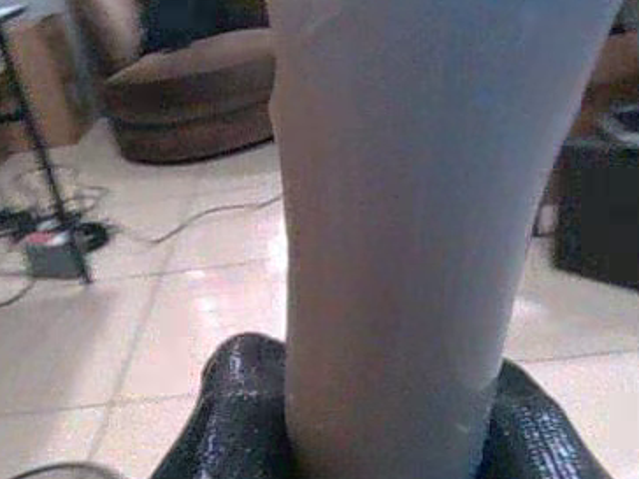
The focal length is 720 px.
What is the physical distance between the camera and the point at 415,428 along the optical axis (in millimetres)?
61

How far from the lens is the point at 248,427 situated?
0.220ft

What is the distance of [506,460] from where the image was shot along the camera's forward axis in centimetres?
6.8

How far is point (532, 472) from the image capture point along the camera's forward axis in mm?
65

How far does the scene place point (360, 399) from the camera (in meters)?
0.060

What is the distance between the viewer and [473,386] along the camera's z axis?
6.1 cm

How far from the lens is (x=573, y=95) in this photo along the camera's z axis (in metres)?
0.075

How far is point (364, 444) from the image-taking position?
0.062m
